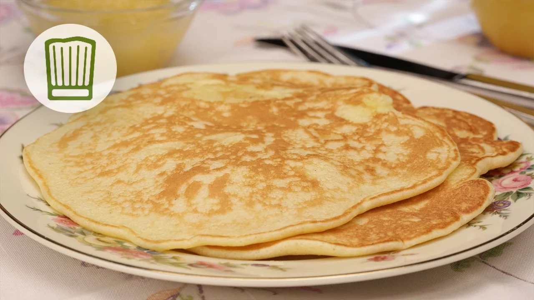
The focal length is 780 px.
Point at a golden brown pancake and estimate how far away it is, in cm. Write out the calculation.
Pixel: (234, 161)
Opposite edges: (29, 171), (455, 149)
Size in the image = √((455 − 29)² + (171 − 149)²) = 427 px
Real size ≈ 20.0 cm
Distance = focal length × real size ÷ size in the image = 780 × 20.0 ÷ 427 = 36.5 cm
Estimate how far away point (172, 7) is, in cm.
48.2
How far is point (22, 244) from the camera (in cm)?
34.7
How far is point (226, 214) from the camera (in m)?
0.329
